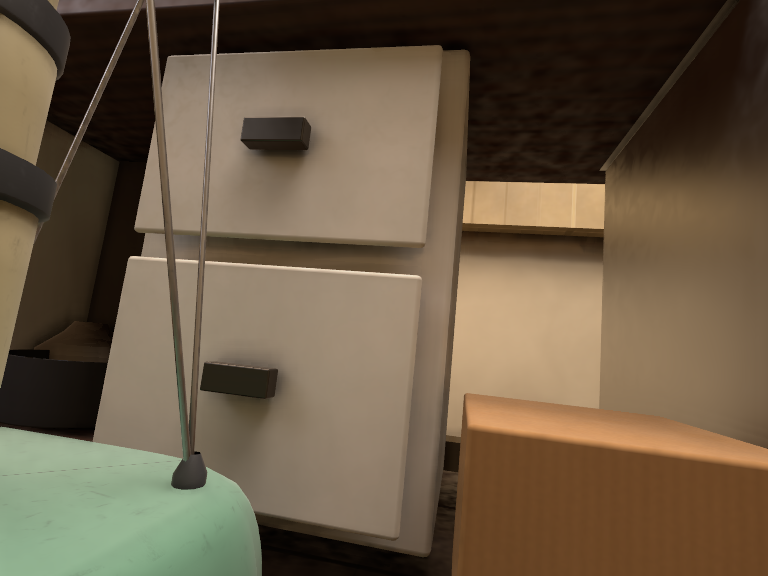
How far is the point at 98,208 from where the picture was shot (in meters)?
1.270

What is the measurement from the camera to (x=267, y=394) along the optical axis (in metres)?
0.557

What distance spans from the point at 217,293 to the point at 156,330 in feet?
0.372

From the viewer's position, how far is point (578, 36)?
65.3 centimetres

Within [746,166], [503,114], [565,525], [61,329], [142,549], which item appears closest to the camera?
[142,549]

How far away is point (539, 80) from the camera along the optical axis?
76.4 cm

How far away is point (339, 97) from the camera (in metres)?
0.645

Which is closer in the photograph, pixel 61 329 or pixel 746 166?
pixel 746 166

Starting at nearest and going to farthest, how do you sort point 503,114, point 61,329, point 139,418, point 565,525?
point 565,525 → point 139,418 → point 503,114 → point 61,329

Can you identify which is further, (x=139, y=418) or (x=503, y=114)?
(x=503, y=114)

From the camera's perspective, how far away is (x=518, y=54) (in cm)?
70.5

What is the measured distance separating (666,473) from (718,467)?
35 millimetres

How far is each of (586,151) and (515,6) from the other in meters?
0.493

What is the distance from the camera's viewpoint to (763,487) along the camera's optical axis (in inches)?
11.58

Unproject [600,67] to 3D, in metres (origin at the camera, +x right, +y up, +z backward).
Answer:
(0.375, 0.382, -0.715)

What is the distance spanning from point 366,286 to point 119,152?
114.2 centimetres

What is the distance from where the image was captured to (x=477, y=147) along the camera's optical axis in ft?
3.382

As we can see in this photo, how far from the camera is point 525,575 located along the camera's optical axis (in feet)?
1.023

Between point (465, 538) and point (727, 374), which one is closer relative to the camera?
point (465, 538)

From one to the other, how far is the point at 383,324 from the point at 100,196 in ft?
3.826

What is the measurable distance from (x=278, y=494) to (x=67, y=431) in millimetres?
620

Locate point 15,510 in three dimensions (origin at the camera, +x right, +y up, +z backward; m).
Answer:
(-0.252, -0.152, -0.282)

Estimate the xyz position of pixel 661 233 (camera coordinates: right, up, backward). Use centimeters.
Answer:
(48.7, 9.6, -72.5)
